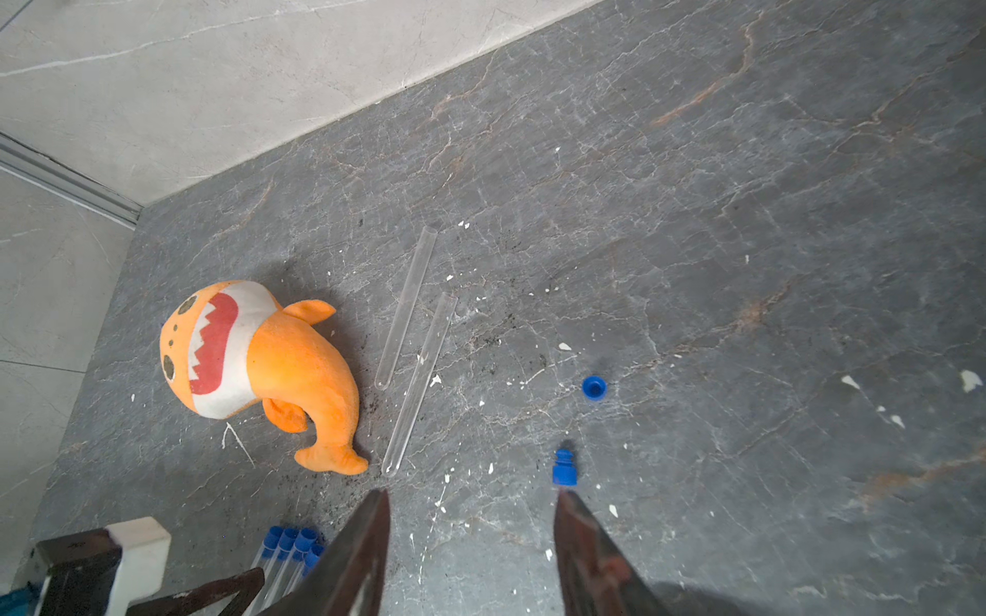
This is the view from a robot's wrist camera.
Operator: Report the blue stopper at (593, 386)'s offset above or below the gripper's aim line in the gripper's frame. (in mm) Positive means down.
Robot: 63
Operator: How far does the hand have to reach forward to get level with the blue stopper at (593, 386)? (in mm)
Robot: 128
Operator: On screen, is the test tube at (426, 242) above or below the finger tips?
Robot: above
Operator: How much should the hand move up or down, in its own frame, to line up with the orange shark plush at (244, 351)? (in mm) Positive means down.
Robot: 71
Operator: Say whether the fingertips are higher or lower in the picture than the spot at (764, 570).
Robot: higher
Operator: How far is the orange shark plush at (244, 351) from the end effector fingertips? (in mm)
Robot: 273
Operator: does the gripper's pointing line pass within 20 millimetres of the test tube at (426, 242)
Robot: no
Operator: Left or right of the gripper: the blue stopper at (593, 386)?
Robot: right
